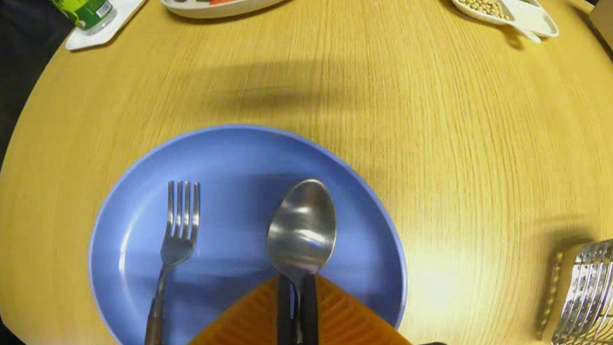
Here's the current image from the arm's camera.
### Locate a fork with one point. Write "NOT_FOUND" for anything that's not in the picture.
x=176, y=246

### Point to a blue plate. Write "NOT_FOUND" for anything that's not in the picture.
x=372, y=211

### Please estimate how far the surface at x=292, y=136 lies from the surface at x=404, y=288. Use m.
about 0.121 meters

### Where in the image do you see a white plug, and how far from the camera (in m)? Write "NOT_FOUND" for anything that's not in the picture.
NOT_FOUND

